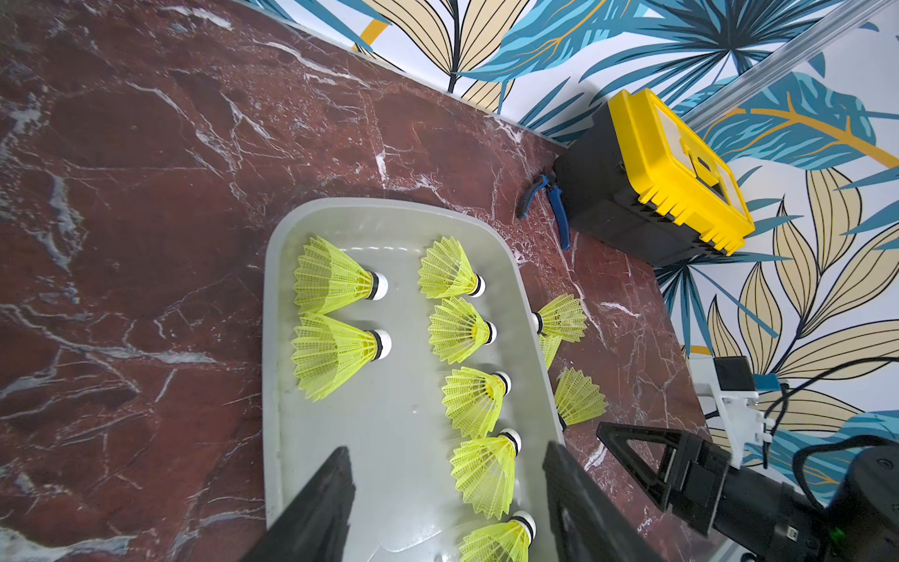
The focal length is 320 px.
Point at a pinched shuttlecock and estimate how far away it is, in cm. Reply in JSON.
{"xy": [460, 330], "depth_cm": 33.6}
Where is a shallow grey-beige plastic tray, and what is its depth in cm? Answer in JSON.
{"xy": [382, 416], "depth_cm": 28.8}
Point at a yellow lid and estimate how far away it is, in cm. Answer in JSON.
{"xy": [679, 176], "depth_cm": 44.5}
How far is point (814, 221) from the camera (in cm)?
55.7
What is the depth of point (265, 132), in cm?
31.8
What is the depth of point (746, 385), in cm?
28.3
